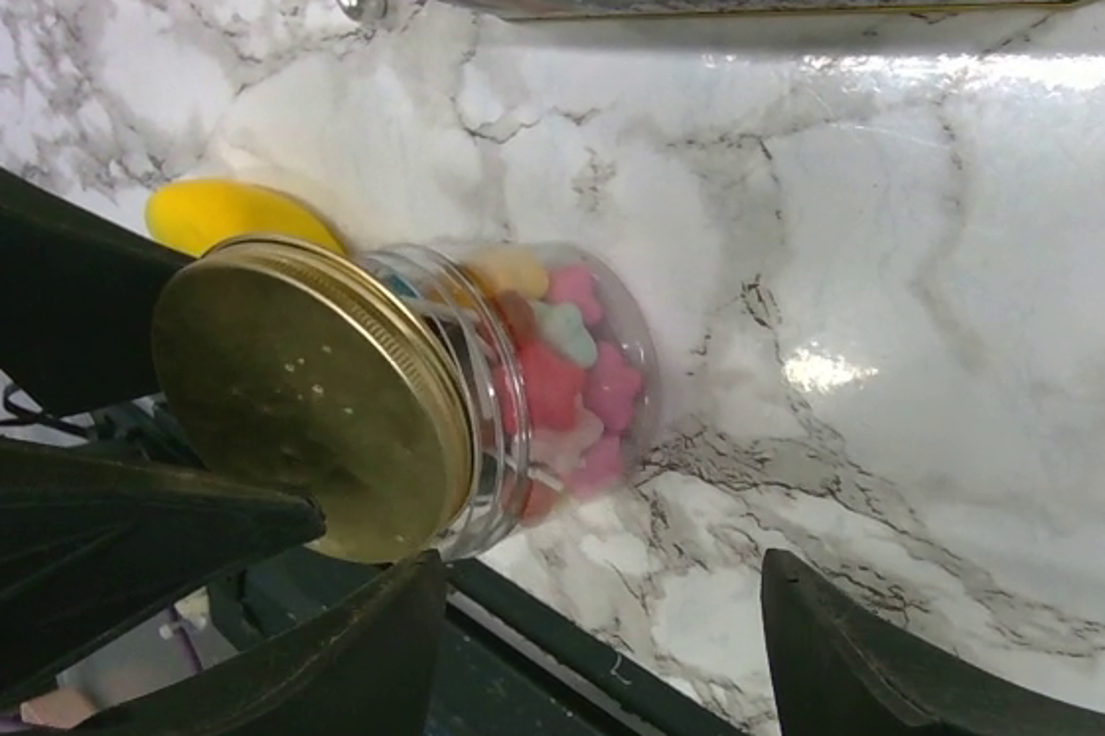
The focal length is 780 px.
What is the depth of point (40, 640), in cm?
15.5
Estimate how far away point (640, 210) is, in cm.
20.8
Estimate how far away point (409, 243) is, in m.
0.271
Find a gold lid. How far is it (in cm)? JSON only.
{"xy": [304, 385], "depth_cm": 17.0}
